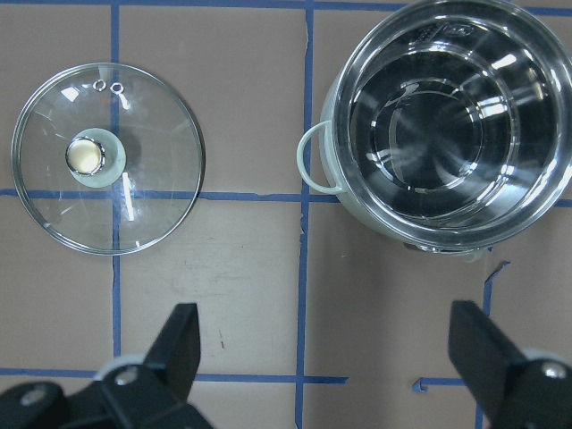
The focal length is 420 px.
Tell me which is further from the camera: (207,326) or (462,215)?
(207,326)

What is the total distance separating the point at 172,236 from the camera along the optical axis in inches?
20.93

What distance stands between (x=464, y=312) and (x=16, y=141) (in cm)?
55.7

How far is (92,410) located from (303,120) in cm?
45.9

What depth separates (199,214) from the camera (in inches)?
20.83

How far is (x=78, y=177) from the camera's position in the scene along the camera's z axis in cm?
47.9

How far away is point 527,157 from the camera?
430mm

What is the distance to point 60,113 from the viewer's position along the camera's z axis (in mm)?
513

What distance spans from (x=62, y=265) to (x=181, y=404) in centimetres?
52.7

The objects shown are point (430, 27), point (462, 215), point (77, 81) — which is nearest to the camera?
point (430, 27)

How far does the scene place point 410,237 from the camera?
1.303 ft

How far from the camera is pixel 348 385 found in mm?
545

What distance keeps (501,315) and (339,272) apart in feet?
0.72

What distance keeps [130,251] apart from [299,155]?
263 millimetres

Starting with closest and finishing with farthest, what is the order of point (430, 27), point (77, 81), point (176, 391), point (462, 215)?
point (176, 391)
point (430, 27)
point (462, 215)
point (77, 81)

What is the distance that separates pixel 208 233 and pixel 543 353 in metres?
0.46

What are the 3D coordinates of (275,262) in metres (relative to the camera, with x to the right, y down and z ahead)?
(-0.023, 0.063, 0.533)

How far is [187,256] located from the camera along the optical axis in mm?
533

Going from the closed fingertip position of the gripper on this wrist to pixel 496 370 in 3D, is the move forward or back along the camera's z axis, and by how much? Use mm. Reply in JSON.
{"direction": "back", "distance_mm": 48}

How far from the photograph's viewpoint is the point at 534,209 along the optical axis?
0.40 m

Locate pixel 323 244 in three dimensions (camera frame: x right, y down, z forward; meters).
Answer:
(0.038, 0.040, 0.532)

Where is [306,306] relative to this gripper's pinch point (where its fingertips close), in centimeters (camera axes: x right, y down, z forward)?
(0.5, 8.1, 37.8)

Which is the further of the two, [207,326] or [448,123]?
[207,326]

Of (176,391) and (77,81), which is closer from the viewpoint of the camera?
(176,391)

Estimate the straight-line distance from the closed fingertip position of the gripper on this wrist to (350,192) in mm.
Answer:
245

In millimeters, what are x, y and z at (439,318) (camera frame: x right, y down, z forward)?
(188, 136, 540)

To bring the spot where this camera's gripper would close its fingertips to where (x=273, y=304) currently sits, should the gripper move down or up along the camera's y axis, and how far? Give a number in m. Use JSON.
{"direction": "down", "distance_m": 0.079}
